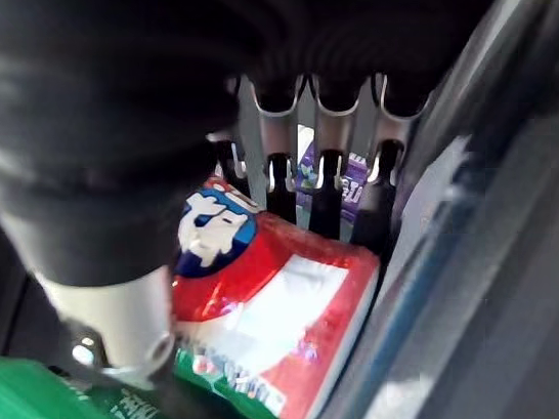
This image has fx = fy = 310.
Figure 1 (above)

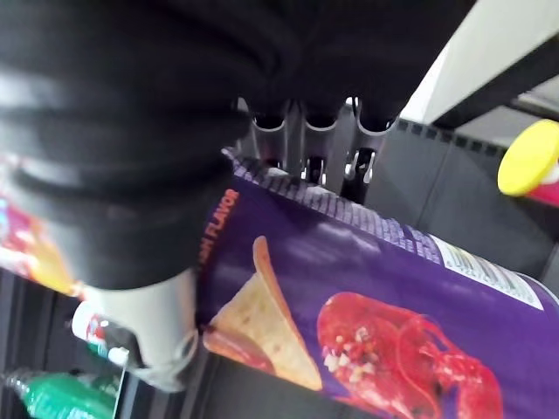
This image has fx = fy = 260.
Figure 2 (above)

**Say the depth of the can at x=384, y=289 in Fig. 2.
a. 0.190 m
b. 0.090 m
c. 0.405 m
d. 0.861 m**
b.

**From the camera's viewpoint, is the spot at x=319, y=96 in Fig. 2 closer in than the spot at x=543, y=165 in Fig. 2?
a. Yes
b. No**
a.

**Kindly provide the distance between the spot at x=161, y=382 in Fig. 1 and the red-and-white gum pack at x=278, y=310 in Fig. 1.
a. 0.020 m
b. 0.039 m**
b.

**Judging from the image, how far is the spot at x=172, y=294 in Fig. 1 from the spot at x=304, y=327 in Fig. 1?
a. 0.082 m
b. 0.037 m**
b.

